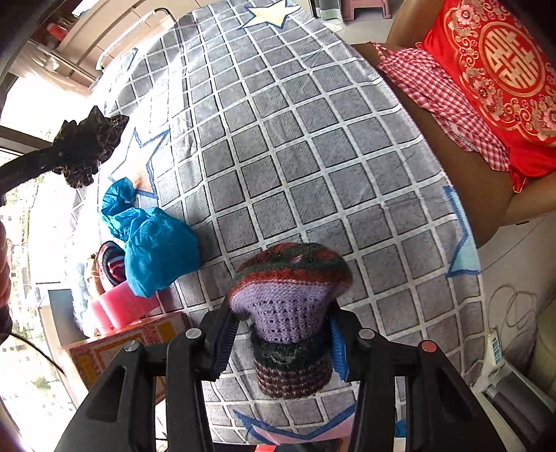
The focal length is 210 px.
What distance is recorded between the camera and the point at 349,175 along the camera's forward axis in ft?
0.606

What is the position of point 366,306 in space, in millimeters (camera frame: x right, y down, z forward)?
(77, 62, 174)

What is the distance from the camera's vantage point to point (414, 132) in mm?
164

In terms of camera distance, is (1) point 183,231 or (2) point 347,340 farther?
(1) point 183,231

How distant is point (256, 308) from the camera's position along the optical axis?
8.6 cm

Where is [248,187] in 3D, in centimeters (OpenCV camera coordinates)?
(-3.1, -5.0, 20.9)

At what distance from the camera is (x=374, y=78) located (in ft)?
0.575

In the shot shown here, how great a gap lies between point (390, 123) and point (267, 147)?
13.0cm

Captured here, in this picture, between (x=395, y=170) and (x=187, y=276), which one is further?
(x=187, y=276)

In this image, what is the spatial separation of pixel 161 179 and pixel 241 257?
156 mm

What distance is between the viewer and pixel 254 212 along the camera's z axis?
205 mm

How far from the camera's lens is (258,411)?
0.187 m

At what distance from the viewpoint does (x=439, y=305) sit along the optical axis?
0.151m

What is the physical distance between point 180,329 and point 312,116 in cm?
27.4

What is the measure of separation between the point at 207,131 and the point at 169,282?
177 millimetres

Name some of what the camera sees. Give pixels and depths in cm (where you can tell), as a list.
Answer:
- blanket (295,139): 20.0 cm
- orange box (115,351)
- crumpled blue cloth (156,247): 17.4 cm
- pink roll (122,309): 18.8 cm

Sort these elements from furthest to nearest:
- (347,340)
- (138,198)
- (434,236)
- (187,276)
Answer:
(138,198), (187,276), (434,236), (347,340)

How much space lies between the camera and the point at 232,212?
0.210 meters
